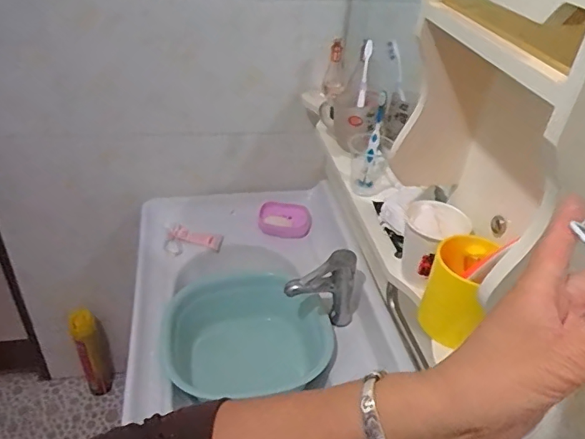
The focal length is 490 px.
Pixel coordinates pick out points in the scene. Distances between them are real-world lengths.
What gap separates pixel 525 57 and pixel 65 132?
0.936 metres

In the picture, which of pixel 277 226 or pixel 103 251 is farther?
pixel 103 251

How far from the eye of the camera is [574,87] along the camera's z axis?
0.982ft

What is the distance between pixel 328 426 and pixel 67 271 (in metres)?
1.267

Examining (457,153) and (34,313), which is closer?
(457,153)

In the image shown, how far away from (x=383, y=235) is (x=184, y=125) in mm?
646

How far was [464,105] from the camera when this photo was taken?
1.812ft

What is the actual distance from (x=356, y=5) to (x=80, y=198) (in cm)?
79.6

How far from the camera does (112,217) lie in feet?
4.201

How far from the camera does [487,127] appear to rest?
0.575 m

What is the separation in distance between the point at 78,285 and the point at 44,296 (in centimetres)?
9.8

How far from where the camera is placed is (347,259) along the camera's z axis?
2.743 feet

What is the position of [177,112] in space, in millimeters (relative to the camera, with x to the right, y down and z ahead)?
(-264, -245, 1116)

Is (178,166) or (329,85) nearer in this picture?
(329,85)

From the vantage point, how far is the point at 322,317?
0.946m

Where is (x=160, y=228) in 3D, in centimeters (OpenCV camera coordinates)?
(-29.6, 2.0, 108.6)

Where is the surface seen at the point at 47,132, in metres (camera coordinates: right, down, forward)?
(-0.516, -0.184, 1.017)

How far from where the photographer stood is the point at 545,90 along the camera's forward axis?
0.319 m

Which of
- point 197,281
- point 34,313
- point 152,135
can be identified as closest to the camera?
point 197,281

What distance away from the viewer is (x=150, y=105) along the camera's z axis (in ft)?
3.526

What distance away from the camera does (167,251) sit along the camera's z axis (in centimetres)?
103.4

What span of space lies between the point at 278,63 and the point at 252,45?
8.3cm

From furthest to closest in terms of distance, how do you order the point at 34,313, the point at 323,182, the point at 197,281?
the point at 34,313 > the point at 323,182 > the point at 197,281
